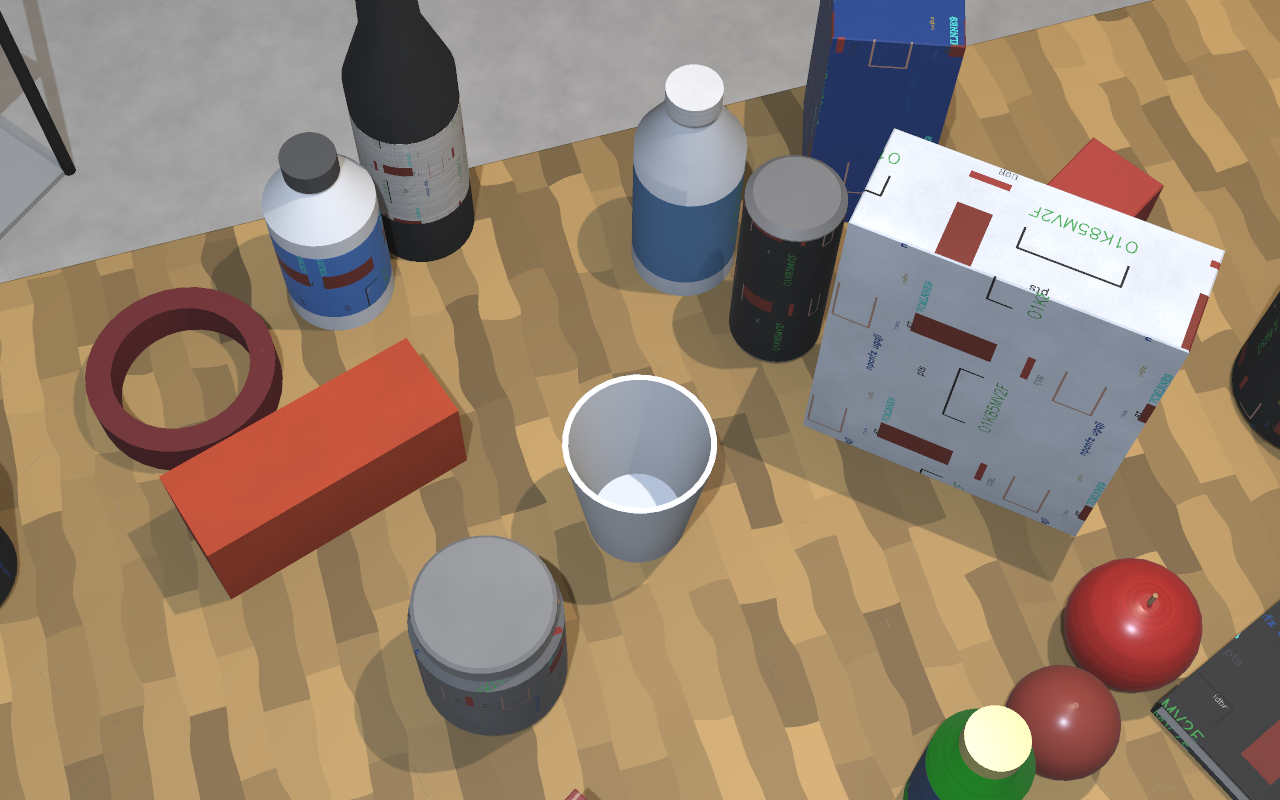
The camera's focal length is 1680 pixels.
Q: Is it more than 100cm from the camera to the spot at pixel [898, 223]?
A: no
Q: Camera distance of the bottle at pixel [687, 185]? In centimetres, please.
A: 88.5
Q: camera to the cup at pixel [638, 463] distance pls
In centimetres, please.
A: 91.5
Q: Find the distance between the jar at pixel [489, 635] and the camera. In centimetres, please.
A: 78.1
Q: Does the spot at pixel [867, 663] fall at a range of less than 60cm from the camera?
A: no
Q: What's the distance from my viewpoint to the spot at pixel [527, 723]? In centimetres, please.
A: 84.9
